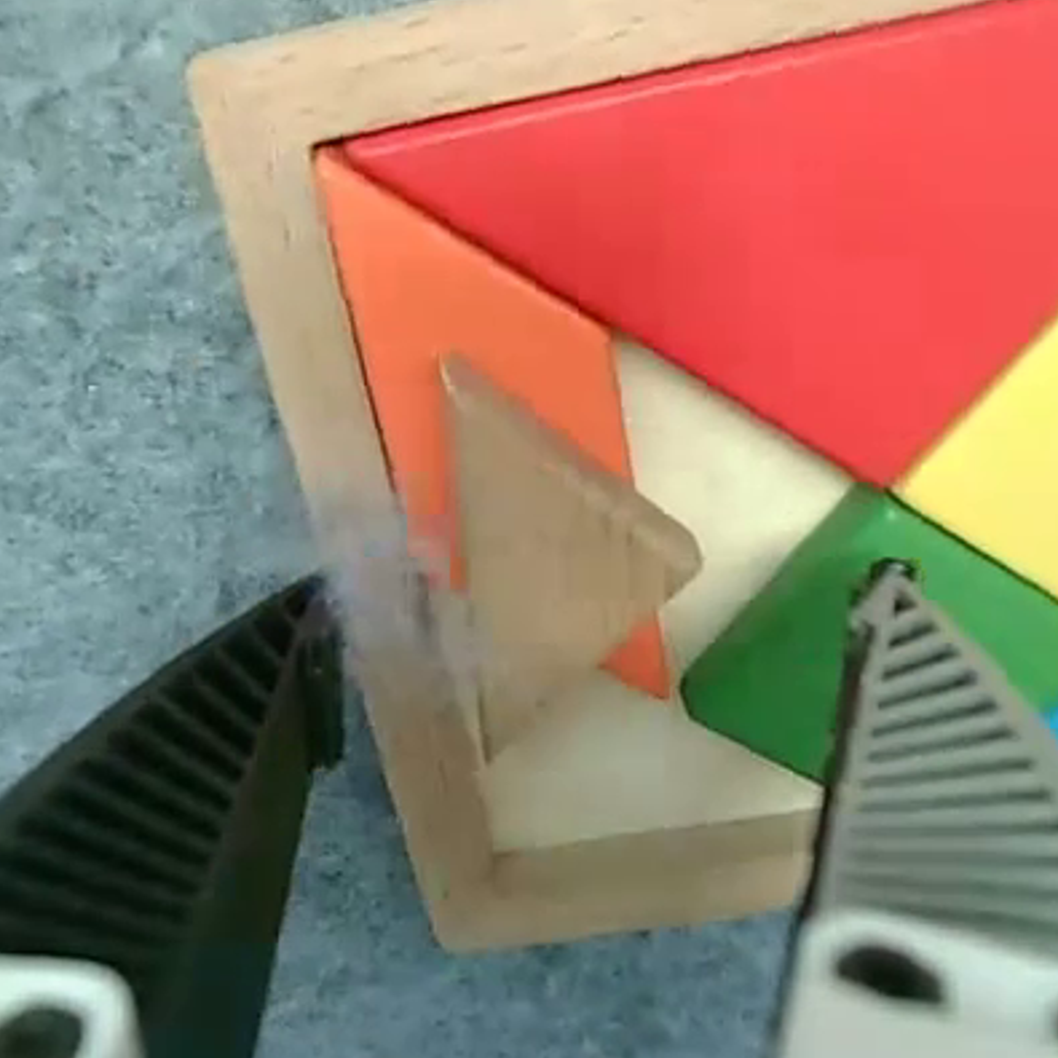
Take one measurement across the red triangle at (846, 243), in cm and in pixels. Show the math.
Actual size: about 4.7 cm
Opposite edges: (804, 44), (896, 479)
Size in pixels = sqrt((896 - 804)^2 + (479 - 44)^2) = 445 px
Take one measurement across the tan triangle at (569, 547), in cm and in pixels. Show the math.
Actual size: about 2.4 cm
Opposite edges: (464, 558), (688, 535)
Size in pixels = sqrt((688 - 464)^2 + (558 - 535)^2) = 225 px
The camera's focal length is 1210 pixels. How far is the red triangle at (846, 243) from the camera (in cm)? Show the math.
Distance = focal length * actual size / size in pixels = 1210 * 4.7 / 445 = 12.8 cm
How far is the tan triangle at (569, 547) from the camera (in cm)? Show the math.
Distance = focal length * actual size / size in pixels = 1210 * 2.4 / 225 = 12.9 cm
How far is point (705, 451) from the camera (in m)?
0.13
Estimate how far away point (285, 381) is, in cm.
12.8
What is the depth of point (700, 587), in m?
0.14
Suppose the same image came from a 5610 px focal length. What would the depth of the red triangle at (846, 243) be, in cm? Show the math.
Distance = focal length * actual size / size in pixels = 5610 * 4.7 / 445 = 59.3 cm
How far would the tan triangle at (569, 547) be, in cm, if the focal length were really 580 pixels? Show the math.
Distance = focal length * actual size / size in pixels = 580 * 2.4 / 225 = 6.2 cm
